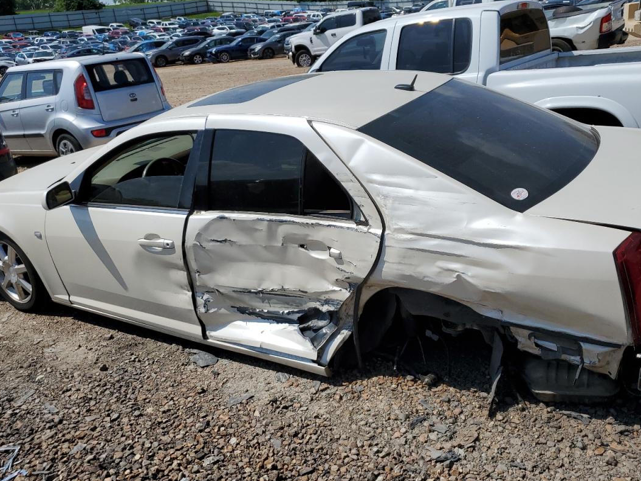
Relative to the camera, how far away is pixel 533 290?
249 centimetres

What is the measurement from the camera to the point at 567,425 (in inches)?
111

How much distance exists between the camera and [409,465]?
274cm

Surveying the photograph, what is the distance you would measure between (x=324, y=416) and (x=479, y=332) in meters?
0.98

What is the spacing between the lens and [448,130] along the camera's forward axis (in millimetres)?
3103

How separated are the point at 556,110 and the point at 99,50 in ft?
120

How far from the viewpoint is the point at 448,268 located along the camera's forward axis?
2.70 metres

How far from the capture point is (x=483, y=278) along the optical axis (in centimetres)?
261

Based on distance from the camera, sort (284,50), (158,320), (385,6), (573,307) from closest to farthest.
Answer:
(573,307) → (158,320) → (284,50) → (385,6)

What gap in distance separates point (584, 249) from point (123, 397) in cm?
262

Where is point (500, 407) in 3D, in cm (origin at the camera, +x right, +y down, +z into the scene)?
(90, 83, 301)

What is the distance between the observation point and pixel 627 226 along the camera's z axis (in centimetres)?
235

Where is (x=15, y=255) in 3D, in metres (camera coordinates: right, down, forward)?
(-2.23, 0.11, 4.50)

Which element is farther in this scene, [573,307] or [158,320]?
[158,320]

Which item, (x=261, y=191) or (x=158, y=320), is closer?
(x=261, y=191)

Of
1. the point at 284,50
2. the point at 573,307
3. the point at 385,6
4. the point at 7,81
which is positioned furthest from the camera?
the point at 385,6

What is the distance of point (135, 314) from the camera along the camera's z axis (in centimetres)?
390

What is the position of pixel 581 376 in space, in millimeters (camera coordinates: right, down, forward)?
(1210, 630, 2771)

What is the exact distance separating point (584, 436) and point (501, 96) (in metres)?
2.02

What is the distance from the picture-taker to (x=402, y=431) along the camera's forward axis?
2.95 meters

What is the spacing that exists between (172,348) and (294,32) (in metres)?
30.9

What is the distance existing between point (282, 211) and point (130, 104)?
6726 mm

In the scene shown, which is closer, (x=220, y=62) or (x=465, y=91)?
(x=465, y=91)
